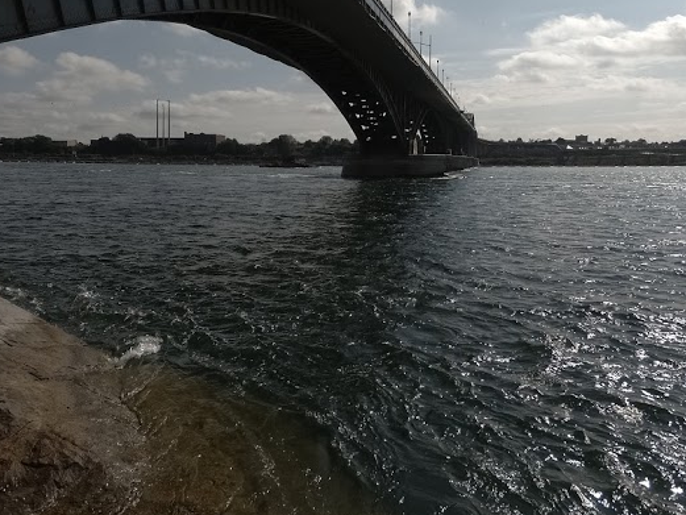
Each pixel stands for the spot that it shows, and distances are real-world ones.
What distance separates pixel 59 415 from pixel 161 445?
92 cm

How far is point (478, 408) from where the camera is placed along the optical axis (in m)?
7.33

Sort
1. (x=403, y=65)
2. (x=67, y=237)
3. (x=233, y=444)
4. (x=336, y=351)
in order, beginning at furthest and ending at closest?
(x=403, y=65) → (x=67, y=237) → (x=336, y=351) → (x=233, y=444)

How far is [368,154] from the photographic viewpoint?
238ft

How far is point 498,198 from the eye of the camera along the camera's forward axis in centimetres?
4432

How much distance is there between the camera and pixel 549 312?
469 inches

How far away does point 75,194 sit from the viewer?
41528mm

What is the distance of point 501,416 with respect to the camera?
23.4 feet

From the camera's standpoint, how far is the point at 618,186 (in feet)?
222

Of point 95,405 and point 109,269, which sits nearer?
point 95,405

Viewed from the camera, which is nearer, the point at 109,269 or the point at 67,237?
the point at 109,269

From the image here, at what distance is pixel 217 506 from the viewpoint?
479 centimetres

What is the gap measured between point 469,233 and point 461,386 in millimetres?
16277

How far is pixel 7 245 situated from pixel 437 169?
62694 mm

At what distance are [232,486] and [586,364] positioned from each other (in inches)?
228

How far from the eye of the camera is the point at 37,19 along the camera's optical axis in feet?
47.1

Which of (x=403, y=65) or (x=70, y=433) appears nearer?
(x=70, y=433)

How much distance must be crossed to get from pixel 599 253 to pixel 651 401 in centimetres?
1281

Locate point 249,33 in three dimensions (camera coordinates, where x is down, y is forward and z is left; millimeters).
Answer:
(-13562, 35568, 5667)

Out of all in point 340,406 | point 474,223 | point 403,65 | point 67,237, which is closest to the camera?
point 340,406

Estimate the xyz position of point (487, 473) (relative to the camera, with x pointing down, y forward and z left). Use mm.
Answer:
(1839, 5847, -1241)

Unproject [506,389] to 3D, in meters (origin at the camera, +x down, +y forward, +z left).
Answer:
(1.53, 7.98, -1.95)

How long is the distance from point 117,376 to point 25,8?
11.1m
